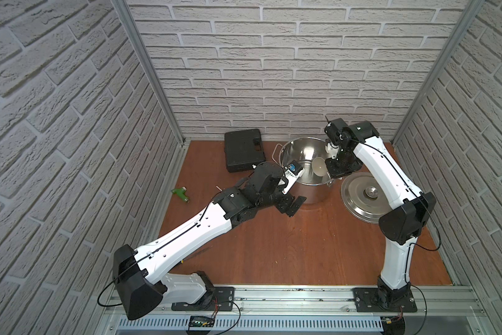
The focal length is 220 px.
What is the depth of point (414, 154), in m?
1.11
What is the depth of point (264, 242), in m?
0.89
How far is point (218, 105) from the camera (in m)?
1.10
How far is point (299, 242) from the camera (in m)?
0.88
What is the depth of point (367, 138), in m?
0.57
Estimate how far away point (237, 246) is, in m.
0.87
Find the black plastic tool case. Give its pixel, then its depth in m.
(239, 145), 1.149 m
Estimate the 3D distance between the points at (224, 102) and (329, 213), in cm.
71.1
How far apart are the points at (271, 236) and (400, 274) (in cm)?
45.9
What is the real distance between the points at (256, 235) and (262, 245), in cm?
4.7
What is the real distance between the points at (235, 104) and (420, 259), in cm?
102.1
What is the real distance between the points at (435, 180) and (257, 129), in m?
0.86
